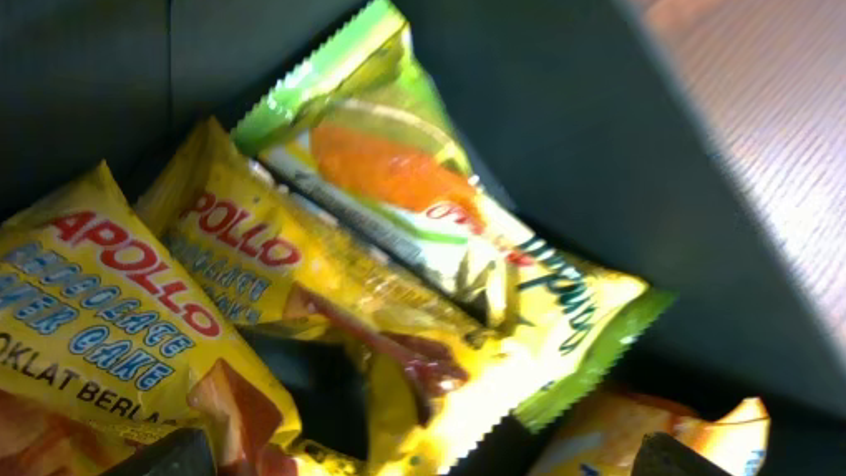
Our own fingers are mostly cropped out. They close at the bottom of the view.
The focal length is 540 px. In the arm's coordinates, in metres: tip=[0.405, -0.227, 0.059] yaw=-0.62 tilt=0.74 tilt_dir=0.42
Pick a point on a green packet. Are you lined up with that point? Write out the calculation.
Green packet: pixel (432, 218)
Going straight down, the gripper lands at: (360, 435)
Error right in the picture ≈ 0.019 m
Error up in the picture ≈ 0.053 m
Picture right, in the arm's axes = (cos(yaw), sin(yaw)) = (cos(-0.62), sin(-0.62)) = (0.814, -0.581)
Picture up, in the arm's axes = (-sin(yaw), cos(yaw)) = (0.581, 0.814)
Move = error right × picture right + error up × picture up = 0.019 × (0.814, -0.581) + 0.053 × (0.581, 0.814) = (0.046, 0.032) m
Goal = tip + move = (0.405, -0.227) + (0.046, 0.032) = (0.451, -0.195) m
Distance to move = √(0.046² + 0.032²) = 0.056 m
Lined up (within 0.02 m)? 0.056 ≥ 0.02, so no
